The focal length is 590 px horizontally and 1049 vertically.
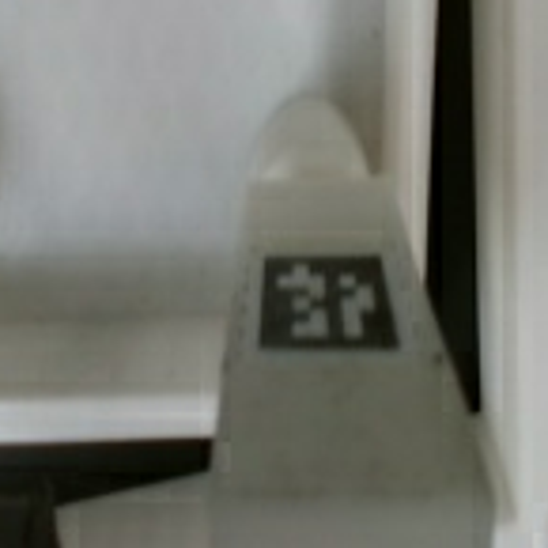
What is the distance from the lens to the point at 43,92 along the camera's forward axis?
6.04 inches

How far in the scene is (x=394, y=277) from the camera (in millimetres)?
95

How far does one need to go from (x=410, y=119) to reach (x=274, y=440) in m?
0.08

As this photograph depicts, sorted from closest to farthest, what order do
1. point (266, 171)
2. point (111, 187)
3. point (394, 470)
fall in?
point (394, 470), point (266, 171), point (111, 187)

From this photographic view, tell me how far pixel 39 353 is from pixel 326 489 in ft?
0.38

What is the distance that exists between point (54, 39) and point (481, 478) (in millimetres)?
124

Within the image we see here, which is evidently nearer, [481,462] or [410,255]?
[481,462]

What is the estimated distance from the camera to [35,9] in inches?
5.86

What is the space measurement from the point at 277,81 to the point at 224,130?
1.6 centimetres

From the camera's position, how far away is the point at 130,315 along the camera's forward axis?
16.8cm

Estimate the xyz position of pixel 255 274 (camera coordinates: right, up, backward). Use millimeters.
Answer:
(-3, 0, -98)

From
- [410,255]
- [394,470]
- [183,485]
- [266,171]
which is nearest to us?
[394,470]

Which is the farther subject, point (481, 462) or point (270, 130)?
point (270, 130)

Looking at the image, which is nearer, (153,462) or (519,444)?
(519,444)

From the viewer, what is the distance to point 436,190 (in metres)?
0.16

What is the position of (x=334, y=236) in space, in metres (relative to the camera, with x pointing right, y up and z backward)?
(0.011, 0.004, -0.105)

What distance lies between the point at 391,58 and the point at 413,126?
0.63 inches

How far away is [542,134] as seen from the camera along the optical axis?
128 millimetres

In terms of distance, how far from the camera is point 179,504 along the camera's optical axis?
0.18 metres

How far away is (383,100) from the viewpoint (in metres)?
0.15

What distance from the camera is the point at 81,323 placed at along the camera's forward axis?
0.17m

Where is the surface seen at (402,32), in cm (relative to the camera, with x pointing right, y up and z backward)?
(3.2, 3.4, -14.8)

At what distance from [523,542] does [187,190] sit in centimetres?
9.9
